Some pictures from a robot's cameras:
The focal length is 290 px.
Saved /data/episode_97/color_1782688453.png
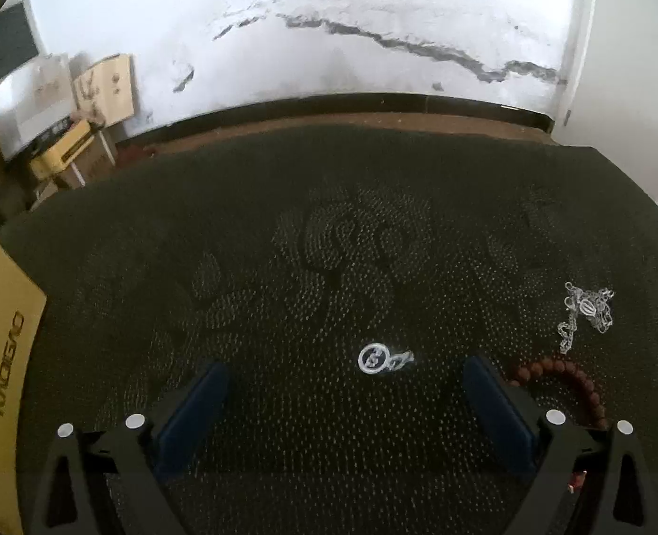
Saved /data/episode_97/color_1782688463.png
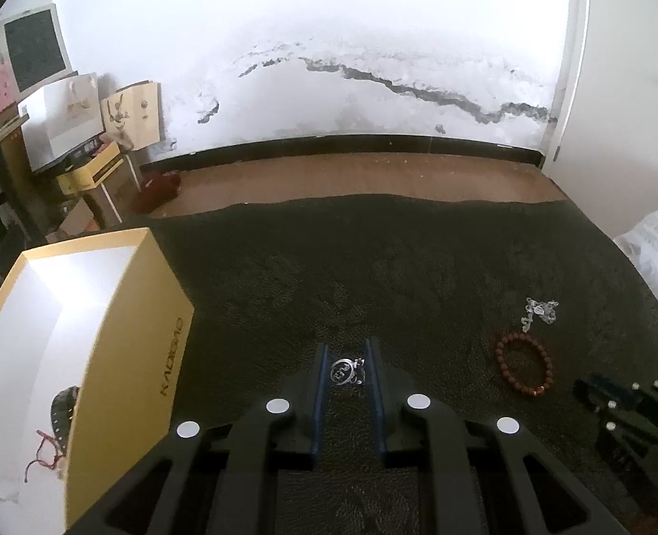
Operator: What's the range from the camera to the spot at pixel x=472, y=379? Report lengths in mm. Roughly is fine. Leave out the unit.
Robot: 210
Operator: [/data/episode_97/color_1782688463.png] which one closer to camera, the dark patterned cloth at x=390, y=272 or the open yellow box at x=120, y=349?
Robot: open yellow box
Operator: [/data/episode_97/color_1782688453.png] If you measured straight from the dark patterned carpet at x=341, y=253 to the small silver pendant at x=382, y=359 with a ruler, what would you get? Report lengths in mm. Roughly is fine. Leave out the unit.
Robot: 59
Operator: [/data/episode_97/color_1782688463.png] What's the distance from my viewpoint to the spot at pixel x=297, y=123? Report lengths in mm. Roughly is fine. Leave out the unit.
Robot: 1335
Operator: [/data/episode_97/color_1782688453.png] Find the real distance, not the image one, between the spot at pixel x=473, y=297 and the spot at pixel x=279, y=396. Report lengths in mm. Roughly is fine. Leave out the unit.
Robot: 100
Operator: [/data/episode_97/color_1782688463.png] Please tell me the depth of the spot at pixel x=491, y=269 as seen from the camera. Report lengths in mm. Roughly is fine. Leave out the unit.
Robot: 294
